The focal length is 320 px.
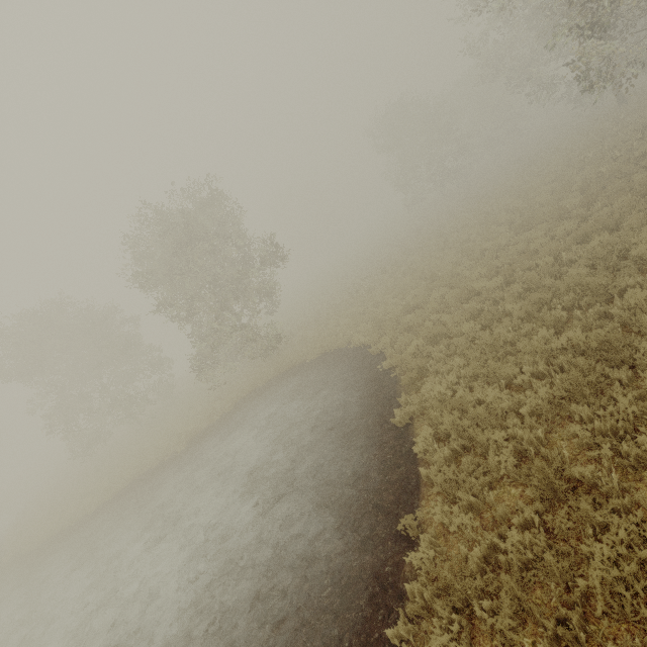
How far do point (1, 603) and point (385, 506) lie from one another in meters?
18.8

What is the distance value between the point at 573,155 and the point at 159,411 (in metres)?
34.9

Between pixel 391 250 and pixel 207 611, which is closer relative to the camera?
pixel 207 611

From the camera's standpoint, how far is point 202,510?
35.1ft

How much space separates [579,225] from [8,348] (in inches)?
1248

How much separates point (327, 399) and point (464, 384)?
5.59 m

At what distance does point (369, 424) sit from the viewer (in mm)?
9156

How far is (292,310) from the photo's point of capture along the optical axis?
31922mm

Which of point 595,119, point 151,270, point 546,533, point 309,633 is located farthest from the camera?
point 595,119

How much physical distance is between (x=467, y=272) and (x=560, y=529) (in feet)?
34.9

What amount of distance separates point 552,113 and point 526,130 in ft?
18.4

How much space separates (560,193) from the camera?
14672mm

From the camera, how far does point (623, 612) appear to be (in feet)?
11.1

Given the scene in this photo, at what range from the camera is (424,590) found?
4527 millimetres

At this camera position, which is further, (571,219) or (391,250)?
(391,250)

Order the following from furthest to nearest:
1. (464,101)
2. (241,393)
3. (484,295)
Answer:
(464,101)
(241,393)
(484,295)

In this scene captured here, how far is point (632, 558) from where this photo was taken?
3.75 m

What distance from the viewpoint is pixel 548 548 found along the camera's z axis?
400 cm

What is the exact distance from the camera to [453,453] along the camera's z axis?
642 cm

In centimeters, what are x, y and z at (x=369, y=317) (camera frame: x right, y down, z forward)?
(231, -28, 1623)

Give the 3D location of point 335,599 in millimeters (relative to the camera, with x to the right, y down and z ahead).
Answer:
(195, 4644, 5434)

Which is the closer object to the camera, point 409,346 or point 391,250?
point 409,346
